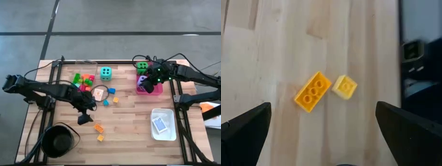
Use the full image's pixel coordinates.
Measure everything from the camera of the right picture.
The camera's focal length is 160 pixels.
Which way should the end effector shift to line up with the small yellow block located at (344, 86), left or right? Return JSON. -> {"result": "right"}
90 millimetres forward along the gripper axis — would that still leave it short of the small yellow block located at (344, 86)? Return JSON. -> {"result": true}
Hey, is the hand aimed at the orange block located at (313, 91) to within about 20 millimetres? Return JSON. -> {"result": false}
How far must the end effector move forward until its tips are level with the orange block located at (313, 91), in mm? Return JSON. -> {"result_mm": 141}
